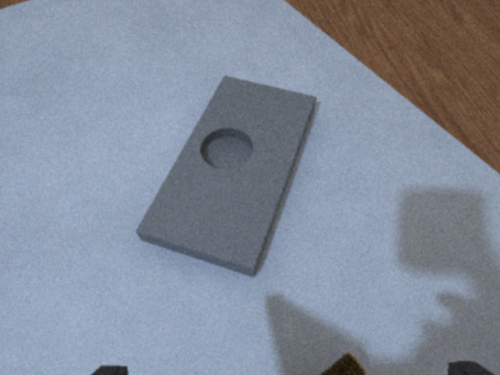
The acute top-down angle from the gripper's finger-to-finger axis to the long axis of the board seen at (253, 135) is 71°.
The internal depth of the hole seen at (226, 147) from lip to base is 0.3 in.
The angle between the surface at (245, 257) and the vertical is 90°.
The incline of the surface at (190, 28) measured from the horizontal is 0°.
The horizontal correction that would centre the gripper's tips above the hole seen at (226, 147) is 5.1 in.
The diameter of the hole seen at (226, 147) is 1.2 in.
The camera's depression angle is 57°.
